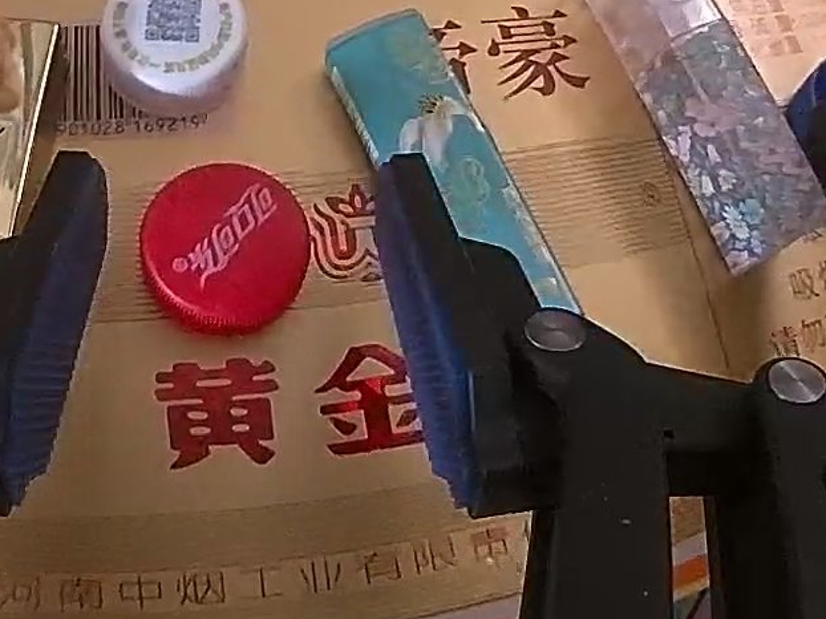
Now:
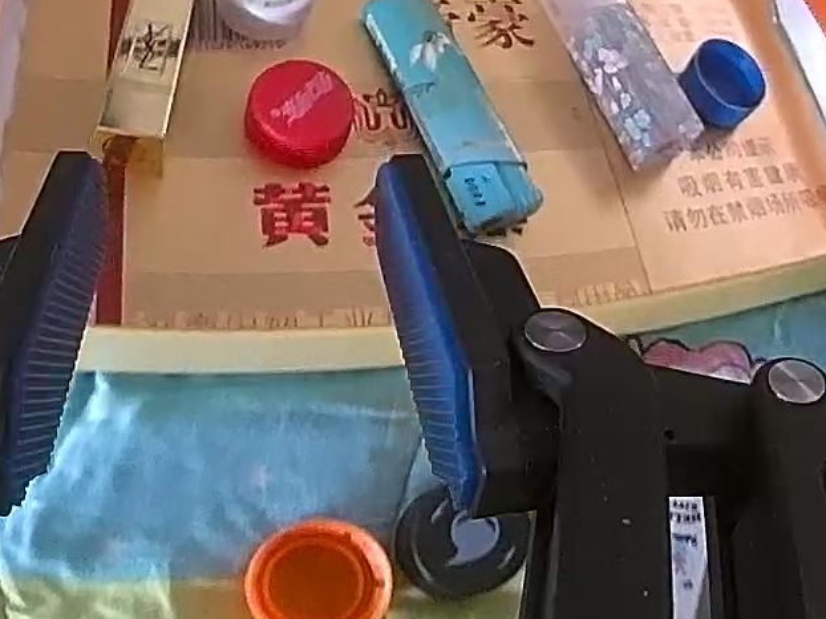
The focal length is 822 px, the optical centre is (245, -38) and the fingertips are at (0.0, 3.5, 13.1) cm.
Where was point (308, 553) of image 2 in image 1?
out of view
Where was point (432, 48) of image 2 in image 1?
[434, 124]
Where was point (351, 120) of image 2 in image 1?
[306, 255]
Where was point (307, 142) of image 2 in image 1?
[235, 302]
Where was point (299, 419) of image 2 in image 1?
out of view
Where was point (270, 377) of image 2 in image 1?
out of view
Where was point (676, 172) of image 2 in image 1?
[786, 265]
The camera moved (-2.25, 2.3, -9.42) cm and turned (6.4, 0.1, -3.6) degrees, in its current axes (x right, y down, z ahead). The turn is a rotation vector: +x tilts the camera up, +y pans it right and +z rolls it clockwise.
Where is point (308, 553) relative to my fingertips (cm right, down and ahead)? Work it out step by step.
Same point in image 1: out of view, so can't triangulate
Depth ≈ 14.2 cm
Right of the camera ≈ 1.3 cm
Down from the camera ≈ 12.6 cm
From the fingertips = (right, down, depth) - fingertips = (1.3, 12.6, 14.2) - (0.0, 3.5, 13.1) = (1.3, 9.1, 1.1) cm
Would the fingertips close on that exact spot? no
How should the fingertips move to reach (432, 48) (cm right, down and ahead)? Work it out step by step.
Same point in image 1: (434, 124)
Lens distortion: small
With the camera's turn undone = (434, 124) rotated by (-6.4, -0.1, 3.6) degrees = (424, 234)
Shift in y = 234 - 48 = 186 px
Pixels from centre = 234 - (-38) = 272 px
Depth = (focal length · move down - pixels from centre · move ahead) / shift = (822 · 2.3 - 272 · (-9.42)) / 186 = (1890.6 - (-2562.24)) / 186 = 4452.84 / 186 = 23.9 cm
Right of the camera = (x - centre x) · depth / focal length = (432 - 245) · 23.9 / 822 = 5.4 cm
Down from the camera = (y - centre y) · depth / focal length = (48 - (-38)) · 23.9 / 822 = 2.5 cm
From the fingertips = (right, down, depth) - fingertips = (5.4, 2.5, 23.9) - (0.0, 3.5, 13.1) = (5.4, -1.0, 10.8) cm
Would the fingertips close on that exact spot? no
